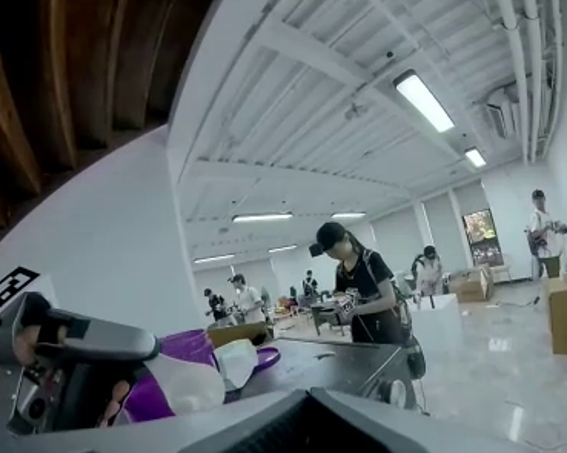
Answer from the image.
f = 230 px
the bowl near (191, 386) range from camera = 15 centimeters
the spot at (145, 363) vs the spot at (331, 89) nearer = The spot at (145, 363)
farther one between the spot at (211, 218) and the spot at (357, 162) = The spot at (211, 218)
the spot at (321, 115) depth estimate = 239 centimeters
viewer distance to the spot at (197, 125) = 180 centimeters
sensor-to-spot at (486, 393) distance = 114 centimeters
